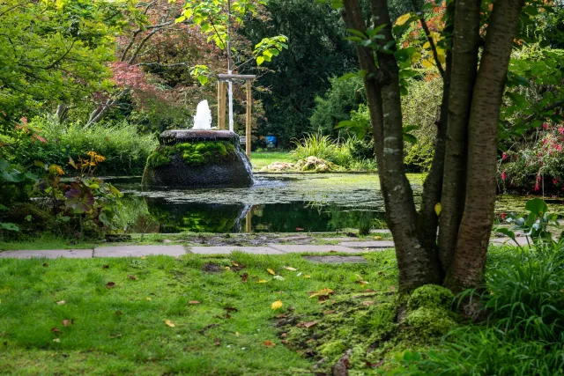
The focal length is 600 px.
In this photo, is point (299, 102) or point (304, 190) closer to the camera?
point (304, 190)

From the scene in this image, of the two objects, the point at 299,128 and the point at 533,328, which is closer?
the point at 533,328

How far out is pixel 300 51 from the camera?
29.7m

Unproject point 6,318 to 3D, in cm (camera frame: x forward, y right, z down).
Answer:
(300, -138, 65)

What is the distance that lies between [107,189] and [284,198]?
4.51 meters

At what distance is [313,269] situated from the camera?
4.17 m

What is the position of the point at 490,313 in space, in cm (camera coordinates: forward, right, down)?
(263, 92, 55)

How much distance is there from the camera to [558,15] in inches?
134

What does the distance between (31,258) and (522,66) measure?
3307mm

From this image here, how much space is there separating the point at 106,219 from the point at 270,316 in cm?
267

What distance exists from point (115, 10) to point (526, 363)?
23.1 feet

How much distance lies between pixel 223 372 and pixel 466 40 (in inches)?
70.2

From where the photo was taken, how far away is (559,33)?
3.16 metres

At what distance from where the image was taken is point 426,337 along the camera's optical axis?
2.62 metres

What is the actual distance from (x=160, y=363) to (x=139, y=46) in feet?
54.0

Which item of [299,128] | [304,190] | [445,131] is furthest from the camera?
[299,128]

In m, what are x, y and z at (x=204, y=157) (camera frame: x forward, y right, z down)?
(12.11, -1.56, -0.62)

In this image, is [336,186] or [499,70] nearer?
[499,70]

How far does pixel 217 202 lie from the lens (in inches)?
363

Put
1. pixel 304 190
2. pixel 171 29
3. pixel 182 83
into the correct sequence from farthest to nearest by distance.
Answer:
pixel 182 83 > pixel 171 29 > pixel 304 190

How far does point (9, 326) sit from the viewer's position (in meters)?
2.90

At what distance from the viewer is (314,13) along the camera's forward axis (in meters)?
28.7

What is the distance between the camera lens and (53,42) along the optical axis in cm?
494
